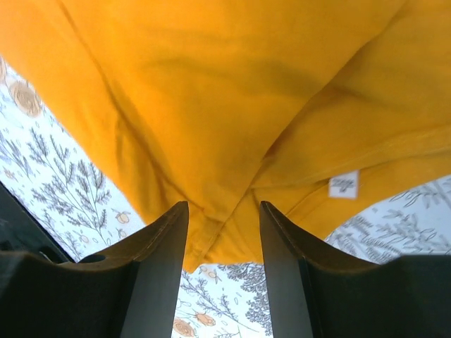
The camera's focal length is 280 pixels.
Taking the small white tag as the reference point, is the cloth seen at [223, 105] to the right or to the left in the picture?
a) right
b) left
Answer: b)
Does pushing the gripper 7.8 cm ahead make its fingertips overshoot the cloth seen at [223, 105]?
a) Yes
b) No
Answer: a)
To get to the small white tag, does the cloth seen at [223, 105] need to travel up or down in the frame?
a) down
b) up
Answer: a)
